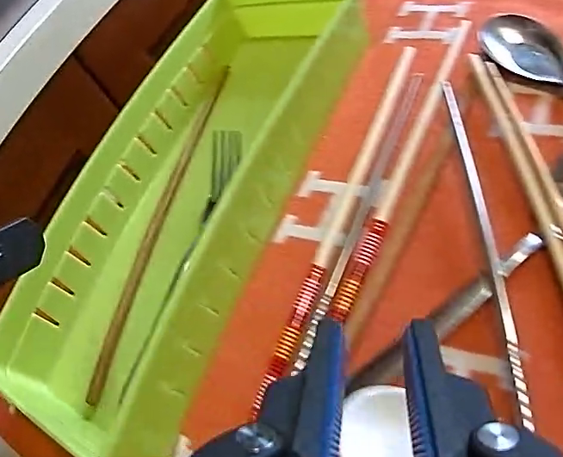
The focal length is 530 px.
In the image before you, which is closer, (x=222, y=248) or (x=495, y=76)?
(x=222, y=248)

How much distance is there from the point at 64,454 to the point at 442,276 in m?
0.219

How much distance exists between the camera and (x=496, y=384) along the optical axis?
0.607ft

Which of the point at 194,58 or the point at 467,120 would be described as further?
the point at 194,58

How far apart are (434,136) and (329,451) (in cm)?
20.9

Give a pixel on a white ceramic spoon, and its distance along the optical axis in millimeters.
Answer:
(380,449), 181 millimeters

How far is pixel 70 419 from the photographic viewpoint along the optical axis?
251mm

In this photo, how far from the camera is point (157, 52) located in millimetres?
465

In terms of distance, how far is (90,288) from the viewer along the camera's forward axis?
0.301 meters

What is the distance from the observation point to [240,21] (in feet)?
1.203

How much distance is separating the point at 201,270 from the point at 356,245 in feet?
0.238

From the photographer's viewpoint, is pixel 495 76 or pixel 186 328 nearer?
pixel 186 328

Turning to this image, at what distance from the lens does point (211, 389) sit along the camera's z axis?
0.238 metres

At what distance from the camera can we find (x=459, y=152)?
24.9cm

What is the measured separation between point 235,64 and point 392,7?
0.118m

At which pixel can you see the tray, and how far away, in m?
(250, 260), 0.259 m

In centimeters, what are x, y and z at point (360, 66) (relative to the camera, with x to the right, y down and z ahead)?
(4.7, -10.0, 31.3)

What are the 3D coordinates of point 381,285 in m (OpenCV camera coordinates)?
(0.043, 0.025, 0.226)

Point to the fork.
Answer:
(220, 165)

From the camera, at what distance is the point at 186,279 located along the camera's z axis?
217mm
